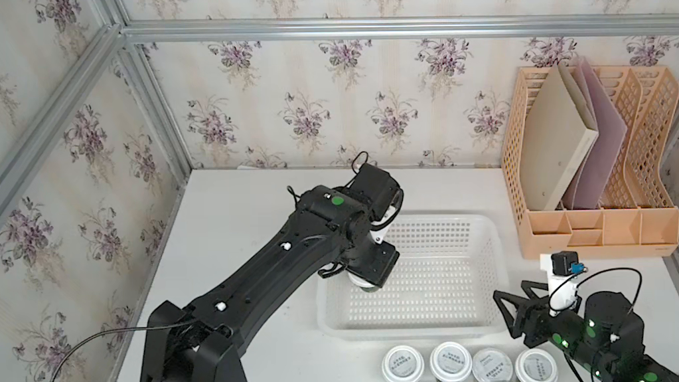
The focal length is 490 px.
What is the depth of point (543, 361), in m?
0.840
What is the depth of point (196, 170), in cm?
124.6
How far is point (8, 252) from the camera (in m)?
0.715
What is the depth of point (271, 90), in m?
1.113
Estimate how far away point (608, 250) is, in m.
1.047
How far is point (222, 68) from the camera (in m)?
1.069
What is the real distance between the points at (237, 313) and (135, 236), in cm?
71.0
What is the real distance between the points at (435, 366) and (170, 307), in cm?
48.6
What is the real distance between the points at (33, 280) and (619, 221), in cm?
109.8
